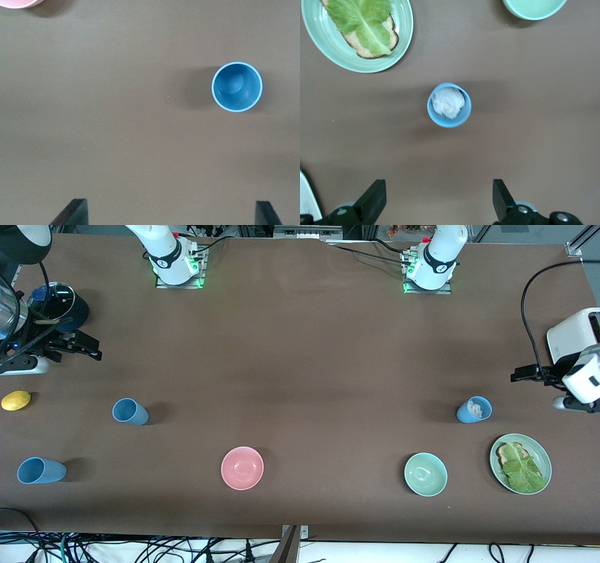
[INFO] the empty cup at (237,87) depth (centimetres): 54
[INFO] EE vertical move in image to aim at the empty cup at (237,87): up
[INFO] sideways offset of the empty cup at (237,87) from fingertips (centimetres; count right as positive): +10
